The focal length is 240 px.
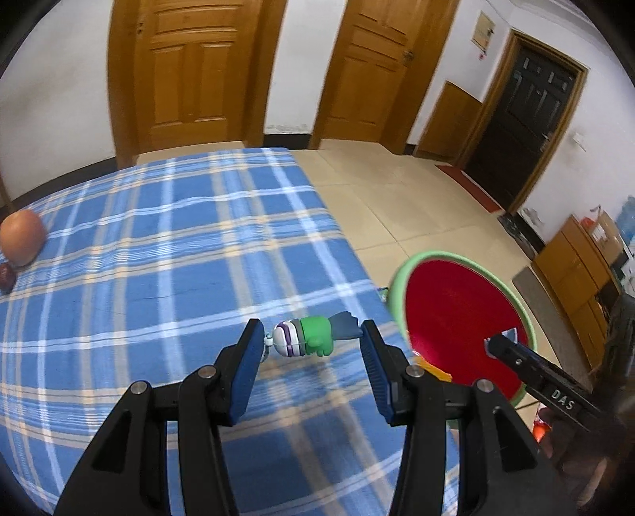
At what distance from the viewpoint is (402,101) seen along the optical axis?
5.602ft

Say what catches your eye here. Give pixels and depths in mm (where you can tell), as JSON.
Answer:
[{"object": "large orange-brown fruit", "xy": [22, 237]}, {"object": "blue plaid table", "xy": [158, 258], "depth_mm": 192}]

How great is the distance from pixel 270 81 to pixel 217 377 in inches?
60.45

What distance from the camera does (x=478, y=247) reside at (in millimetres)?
1349

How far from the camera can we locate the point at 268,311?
0.614 ft

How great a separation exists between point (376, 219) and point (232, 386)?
1.262 meters

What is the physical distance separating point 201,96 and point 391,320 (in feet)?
5.513

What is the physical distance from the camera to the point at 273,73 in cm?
108.5

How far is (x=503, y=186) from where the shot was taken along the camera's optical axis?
1.913m

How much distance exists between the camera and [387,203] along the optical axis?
138.4cm

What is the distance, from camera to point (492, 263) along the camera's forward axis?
50.06 inches

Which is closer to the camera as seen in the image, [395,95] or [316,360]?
[316,360]

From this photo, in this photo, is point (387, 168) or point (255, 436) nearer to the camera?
point (255, 436)

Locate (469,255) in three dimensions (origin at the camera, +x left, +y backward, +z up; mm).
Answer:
(-928, -1253, 47)

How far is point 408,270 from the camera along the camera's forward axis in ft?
0.876

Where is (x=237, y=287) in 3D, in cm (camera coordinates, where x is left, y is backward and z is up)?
(6.4, -19.4, -2.0)

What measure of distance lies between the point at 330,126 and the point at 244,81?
0.796 meters
